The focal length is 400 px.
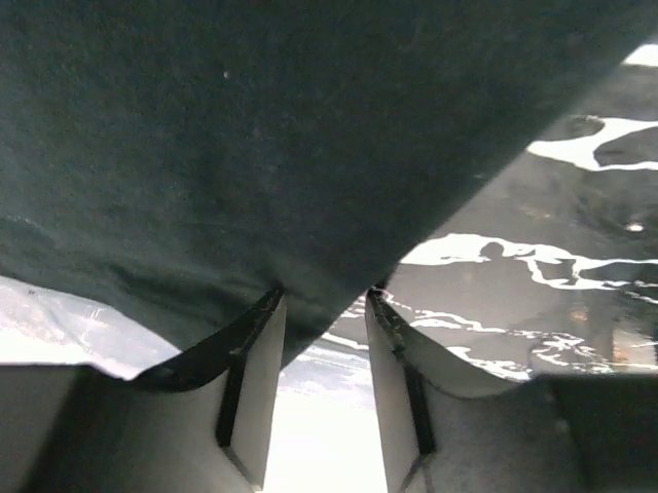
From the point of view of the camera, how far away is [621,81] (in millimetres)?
62

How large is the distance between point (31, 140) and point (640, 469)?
4.58 inches

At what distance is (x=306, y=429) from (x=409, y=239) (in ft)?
1.214

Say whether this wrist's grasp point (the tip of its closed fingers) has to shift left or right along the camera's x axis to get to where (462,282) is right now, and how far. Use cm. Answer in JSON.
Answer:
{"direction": "right", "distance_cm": 4.4}

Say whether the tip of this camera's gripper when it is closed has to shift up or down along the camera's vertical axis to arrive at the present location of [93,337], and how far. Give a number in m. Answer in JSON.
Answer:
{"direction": "down", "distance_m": 0.038}

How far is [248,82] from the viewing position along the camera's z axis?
6.8 cm

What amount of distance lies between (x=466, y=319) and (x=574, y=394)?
123 mm

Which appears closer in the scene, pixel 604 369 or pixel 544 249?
pixel 544 249

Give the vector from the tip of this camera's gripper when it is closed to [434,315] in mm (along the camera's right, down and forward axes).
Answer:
(42, 6, 4)

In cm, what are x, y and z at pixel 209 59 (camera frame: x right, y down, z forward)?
(-2.0, -3.1, 6.5)

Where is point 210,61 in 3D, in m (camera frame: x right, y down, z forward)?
(-0.020, -0.031, 0.066)

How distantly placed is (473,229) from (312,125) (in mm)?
52

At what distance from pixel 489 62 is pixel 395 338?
0.215ft

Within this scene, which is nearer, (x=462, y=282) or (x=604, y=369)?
(x=462, y=282)

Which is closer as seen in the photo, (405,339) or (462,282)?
(405,339)

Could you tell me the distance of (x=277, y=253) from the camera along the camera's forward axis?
0.117 meters

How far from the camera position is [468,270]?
0.120 meters

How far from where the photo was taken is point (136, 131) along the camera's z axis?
8.3 centimetres

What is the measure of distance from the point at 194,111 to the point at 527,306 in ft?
0.384

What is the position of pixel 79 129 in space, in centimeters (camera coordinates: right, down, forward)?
(-5.4, -2.6, 8.5)

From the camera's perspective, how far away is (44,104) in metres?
0.080

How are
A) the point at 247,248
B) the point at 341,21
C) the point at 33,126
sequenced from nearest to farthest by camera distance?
the point at 341,21 → the point at 33,126 → the point at 247,248

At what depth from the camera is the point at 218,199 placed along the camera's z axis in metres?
0.100

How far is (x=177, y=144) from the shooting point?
0.084 m

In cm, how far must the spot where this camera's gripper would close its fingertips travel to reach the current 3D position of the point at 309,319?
1.4

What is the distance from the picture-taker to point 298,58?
0.204ft

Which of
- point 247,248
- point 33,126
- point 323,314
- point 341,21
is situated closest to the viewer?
point 341,21
